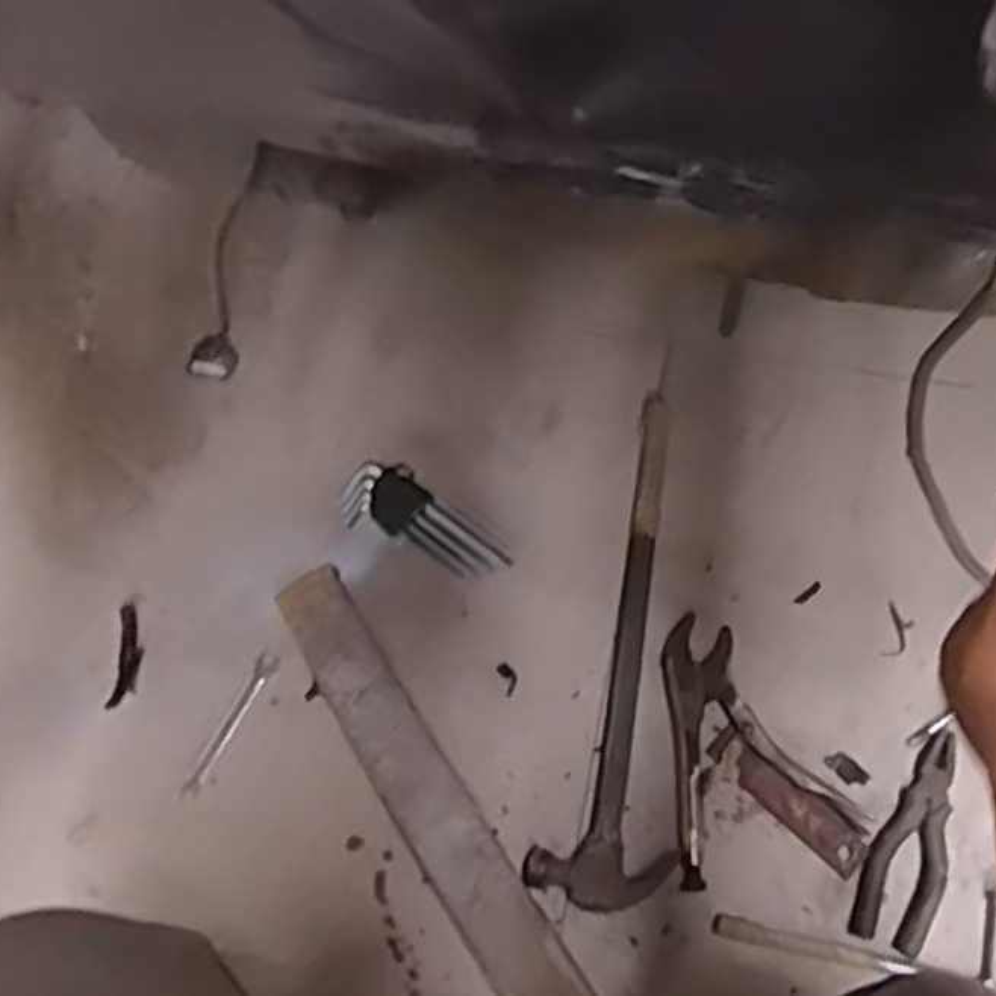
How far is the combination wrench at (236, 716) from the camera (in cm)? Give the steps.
Edges: (273, 654), (190, 795)
Real span across the line of sight ≈ 14.0 cm
Span in the image = √((273 - 190)² + (795 - 654)²) = 164 px
Focal length ≈ 1040 px
Depth = focal length × real span / span in the image = 1040 × 14.0 / 164 = 88.8 cm
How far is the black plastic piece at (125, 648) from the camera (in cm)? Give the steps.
Edges: (131, 599), (114, 709)
Real span across the line of sight ≈ 9.7 cm
Span in the image = √((131 - 114)² + (709 - 599)²) = 111 px
Depth = focal length × real span / span in the image = 1040 × 9.7 / 111 = 90.9 cm
